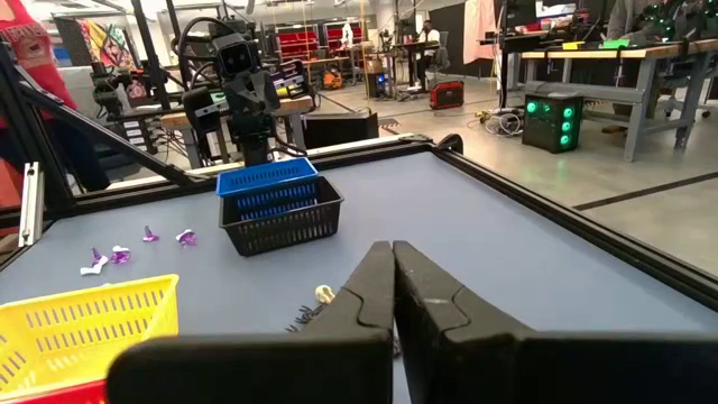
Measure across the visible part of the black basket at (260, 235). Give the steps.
Physical span: about 14.3 cm
Opposite edges: (224, 229), (340, 203)
Span in pixels = sqrt((340 - 224)^2 + (229 - 203)^2) = 119 px
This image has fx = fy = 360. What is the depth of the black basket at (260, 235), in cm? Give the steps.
Distance = focal length * physical span / span in pixels = 360 * 14.3 / 119 = 43.3 cm
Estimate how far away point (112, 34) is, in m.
2.814
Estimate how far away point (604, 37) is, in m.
2.624
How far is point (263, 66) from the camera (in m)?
0.573
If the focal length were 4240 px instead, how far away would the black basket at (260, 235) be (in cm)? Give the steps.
Distance = focal length * physical span / span in pixels = 4240 * 14.3 / 119 = 509.5 cm
